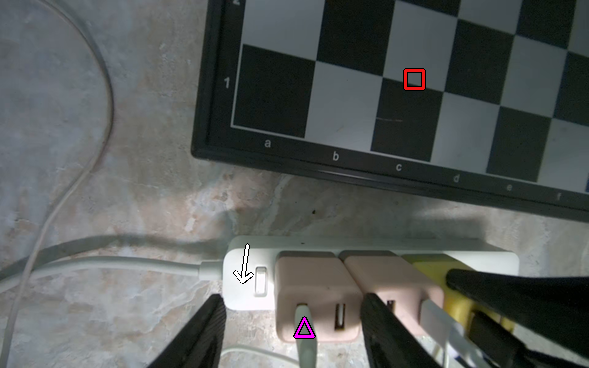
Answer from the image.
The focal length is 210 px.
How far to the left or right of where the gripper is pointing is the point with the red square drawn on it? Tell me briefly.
Best guess: 0.073 metres to the right.
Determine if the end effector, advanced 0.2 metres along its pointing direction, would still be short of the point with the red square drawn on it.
No.
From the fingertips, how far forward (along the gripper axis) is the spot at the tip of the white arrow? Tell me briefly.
Estimated 0.028 metres.
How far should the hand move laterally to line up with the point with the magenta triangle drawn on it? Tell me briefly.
Something like 0.005 metres to the right.
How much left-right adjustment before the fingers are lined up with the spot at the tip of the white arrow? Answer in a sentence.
My estimate is 0.030 metres to the left.
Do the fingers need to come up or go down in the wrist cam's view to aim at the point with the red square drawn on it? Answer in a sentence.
Nudge it up.
